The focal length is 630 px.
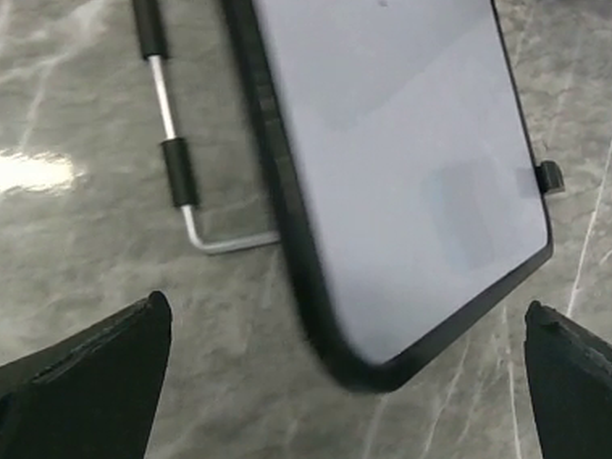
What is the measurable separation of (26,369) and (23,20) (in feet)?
0.61

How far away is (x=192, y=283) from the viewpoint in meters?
0.26

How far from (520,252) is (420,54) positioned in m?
0.09

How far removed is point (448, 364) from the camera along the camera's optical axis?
0.29 metres

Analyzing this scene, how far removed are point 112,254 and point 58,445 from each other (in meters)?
0.15

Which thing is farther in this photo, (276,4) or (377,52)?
(377,52)

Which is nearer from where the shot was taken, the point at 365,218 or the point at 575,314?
the point at 365,218

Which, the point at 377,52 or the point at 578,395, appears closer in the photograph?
the point at 578,395

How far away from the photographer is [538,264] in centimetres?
24.5

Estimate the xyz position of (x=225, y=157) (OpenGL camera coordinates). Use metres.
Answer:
(-0.033, 0.029, -0.265)

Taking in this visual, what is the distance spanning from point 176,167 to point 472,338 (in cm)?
15.5

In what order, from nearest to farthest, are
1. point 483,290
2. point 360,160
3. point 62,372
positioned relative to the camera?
point 62,372, point 360,160, point 483,290

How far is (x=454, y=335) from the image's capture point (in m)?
0.15

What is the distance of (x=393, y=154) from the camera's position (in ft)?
0.46

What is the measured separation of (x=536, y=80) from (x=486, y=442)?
0.18 meters

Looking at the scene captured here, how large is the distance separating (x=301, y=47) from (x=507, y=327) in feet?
0.74

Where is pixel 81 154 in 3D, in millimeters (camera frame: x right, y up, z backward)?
(-84, 28, -249)

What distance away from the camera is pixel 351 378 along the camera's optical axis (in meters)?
0.11

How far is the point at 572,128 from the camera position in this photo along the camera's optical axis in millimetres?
322

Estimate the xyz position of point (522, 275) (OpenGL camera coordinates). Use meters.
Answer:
(0.077, -0.016, -0.219)

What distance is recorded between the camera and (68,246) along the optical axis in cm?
24.5

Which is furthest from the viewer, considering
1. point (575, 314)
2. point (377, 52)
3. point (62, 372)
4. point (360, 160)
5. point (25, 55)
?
point (575, 314)

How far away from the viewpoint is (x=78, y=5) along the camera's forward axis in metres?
0.25
